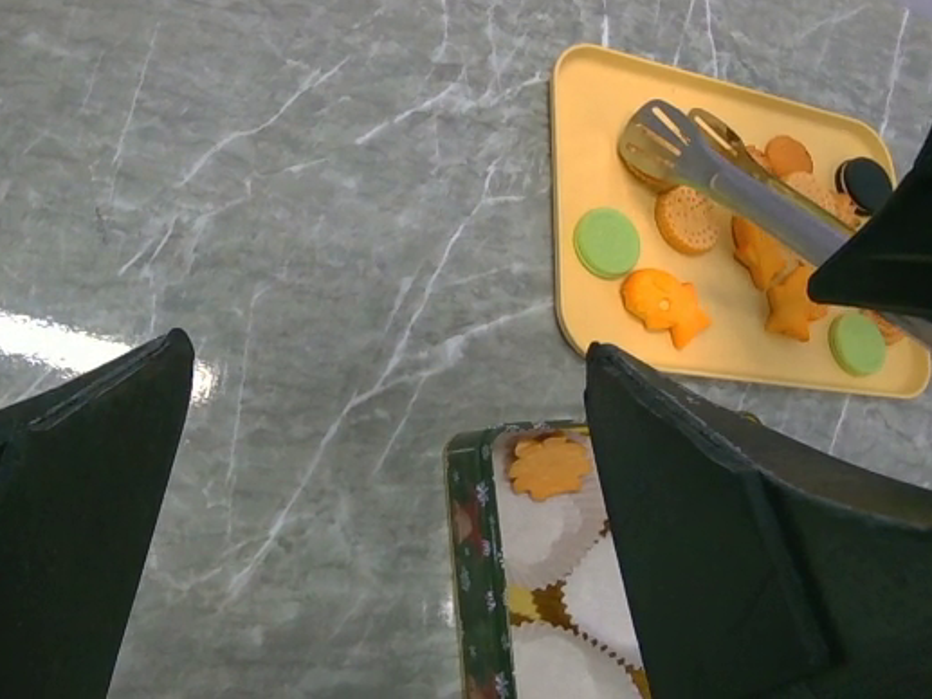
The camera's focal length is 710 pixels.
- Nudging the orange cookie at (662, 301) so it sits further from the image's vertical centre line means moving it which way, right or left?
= right
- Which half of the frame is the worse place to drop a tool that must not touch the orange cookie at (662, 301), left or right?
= right
